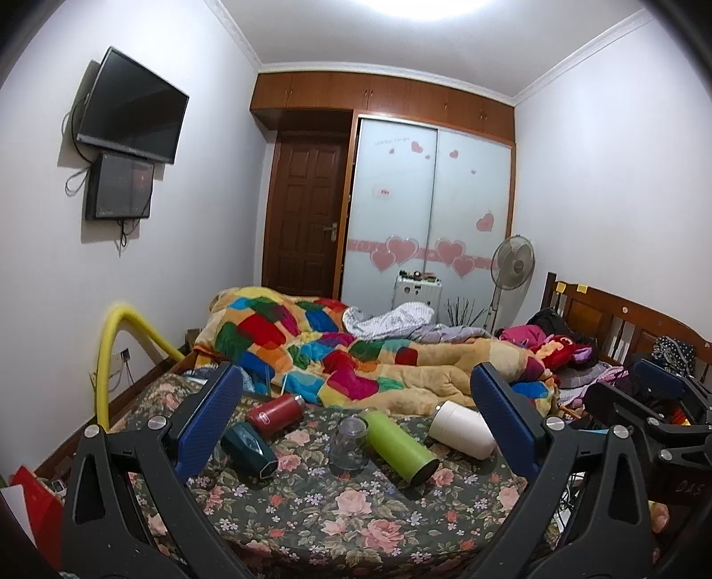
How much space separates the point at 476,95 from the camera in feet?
6.635

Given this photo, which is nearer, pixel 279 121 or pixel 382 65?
pixel 382 65

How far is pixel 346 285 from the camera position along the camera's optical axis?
96.80 inches

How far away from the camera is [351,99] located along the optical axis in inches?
81.99

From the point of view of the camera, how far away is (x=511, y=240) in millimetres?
1812

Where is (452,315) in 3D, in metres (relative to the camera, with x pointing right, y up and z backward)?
(0.886, -0.257, -2.420)

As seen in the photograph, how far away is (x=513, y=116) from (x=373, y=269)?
218.7 centimetres

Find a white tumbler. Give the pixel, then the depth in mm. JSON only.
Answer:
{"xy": [463, 430], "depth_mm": 432}

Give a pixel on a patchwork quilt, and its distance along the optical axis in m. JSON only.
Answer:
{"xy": [338, 352], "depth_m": 0.942}

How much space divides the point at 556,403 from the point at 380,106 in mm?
2533

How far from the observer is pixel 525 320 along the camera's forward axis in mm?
1929

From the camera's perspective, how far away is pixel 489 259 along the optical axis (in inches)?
92.72

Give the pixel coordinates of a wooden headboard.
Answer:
[623, 321]

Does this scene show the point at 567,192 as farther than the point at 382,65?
No

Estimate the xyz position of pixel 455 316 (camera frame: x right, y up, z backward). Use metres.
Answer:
(0.917, -0.266, -2.416)

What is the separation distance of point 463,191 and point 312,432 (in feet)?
7.755

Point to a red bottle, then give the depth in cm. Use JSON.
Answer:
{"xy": [275, 413], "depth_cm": 46.7}

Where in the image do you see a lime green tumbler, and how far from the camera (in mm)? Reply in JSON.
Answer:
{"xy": [401, 446], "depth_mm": 406}

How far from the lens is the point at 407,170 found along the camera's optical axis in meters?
2.246

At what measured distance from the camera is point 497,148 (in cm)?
215.3

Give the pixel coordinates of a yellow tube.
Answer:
(103, 356)

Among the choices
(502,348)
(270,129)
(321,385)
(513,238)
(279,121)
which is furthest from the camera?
(270,129)

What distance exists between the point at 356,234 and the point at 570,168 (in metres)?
1.859
